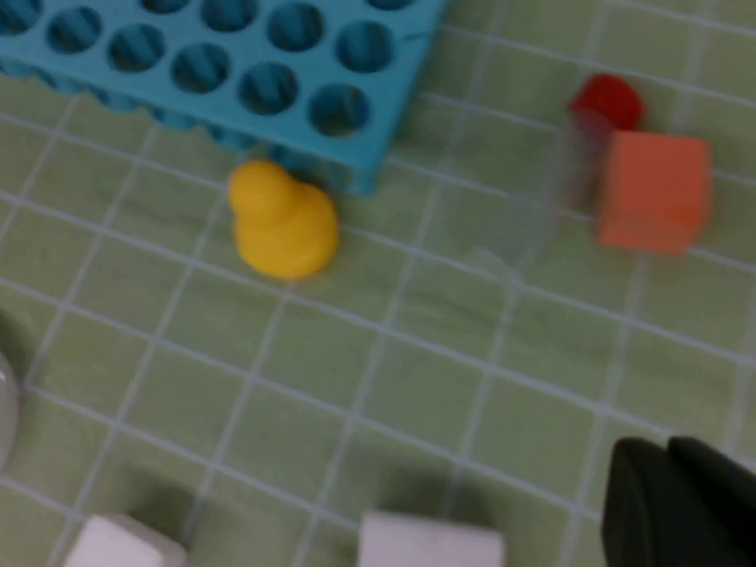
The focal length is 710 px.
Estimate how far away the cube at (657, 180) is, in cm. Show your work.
True size ≈ 5.0 cm
Endpoints: (650, 249), (663, 135)
Size in the image = √((663 - 650)² + (249 - 135)²) = 115 px
Depth = focal length × true size / size in the image = 710 × 5.0 / 115 = 30.9 cm
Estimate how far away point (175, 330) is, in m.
0.34
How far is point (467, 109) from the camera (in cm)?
37.0
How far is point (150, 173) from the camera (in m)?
0.37
